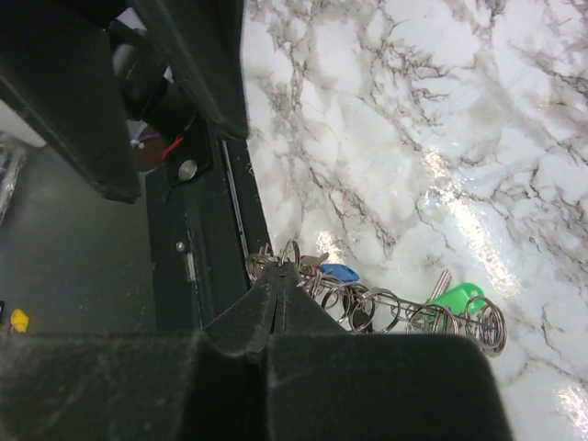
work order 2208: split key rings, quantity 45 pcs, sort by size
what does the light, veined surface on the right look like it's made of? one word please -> marble
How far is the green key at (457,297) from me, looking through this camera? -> 277 mm
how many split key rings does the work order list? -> 45 pcs
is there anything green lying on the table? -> yes, there is
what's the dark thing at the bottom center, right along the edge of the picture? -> part of the gripper
